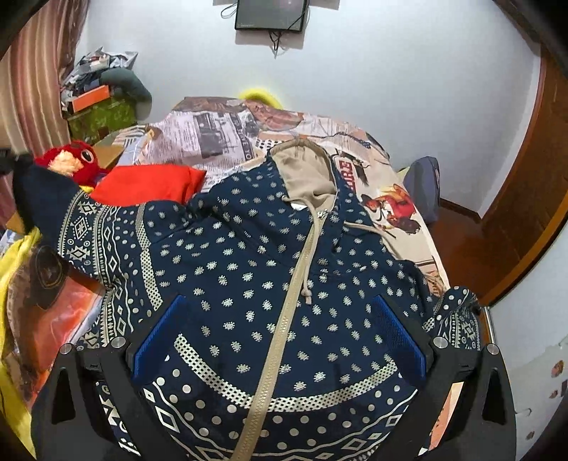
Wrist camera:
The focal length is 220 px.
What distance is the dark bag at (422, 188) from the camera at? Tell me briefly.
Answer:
Around 45.7 inches.
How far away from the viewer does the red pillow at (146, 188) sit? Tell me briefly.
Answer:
Looks like 13.5 inches.
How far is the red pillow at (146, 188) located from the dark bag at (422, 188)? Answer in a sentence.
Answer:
They're about 57.1 inches apart.
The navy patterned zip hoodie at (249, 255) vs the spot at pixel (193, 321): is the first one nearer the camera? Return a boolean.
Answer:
false
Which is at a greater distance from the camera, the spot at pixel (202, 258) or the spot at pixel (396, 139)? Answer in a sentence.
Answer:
I'd go with the spot at pixel (396, 139).
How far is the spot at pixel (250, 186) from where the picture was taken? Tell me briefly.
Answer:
Estimated at 12.3 inches.
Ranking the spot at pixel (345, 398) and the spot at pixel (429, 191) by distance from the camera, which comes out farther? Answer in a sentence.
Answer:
The spot at pixel (429, 191) sits farther back.
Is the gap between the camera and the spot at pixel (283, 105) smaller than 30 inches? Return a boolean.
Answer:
false
